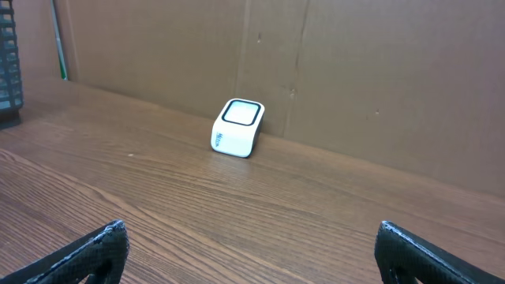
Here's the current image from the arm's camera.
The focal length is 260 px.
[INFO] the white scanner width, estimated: 0.10 m.
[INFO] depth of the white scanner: 0.52 m.
